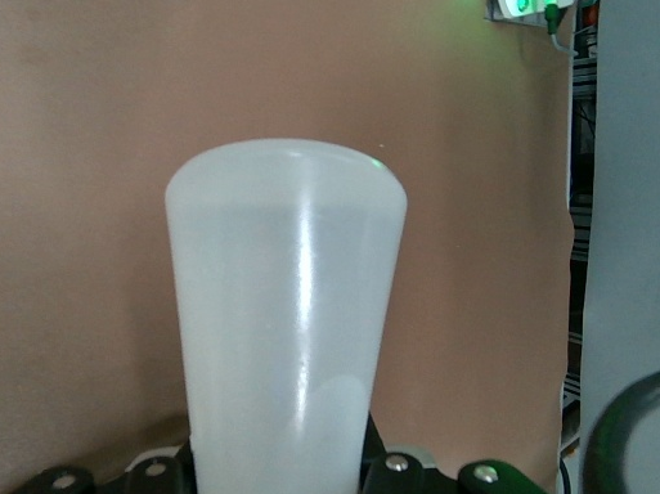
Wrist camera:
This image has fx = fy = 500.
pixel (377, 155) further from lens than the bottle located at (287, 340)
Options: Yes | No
Yes
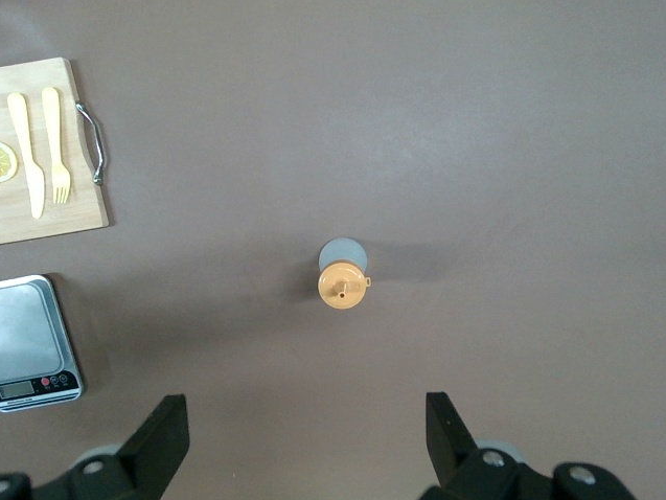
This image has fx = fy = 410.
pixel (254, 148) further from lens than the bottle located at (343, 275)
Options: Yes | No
Yes
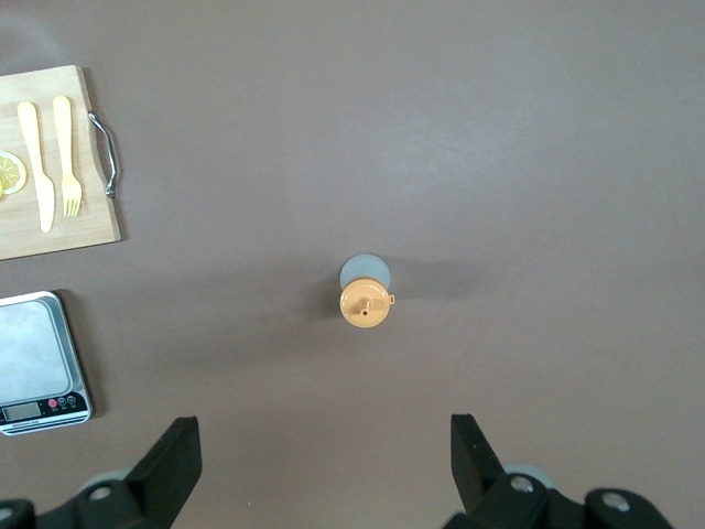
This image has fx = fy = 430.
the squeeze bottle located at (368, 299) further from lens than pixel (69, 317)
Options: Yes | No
No
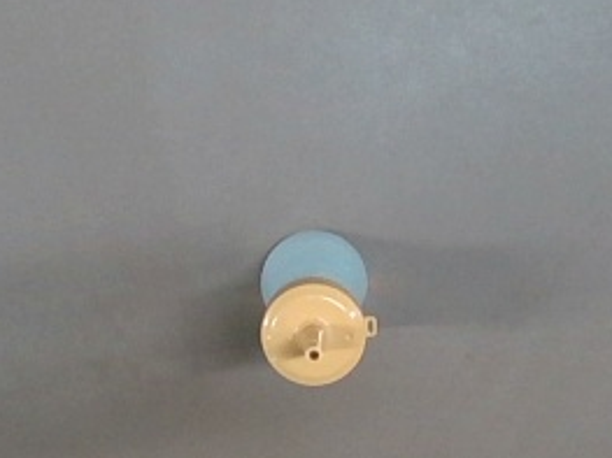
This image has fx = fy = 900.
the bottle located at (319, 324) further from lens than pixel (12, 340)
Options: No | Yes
No
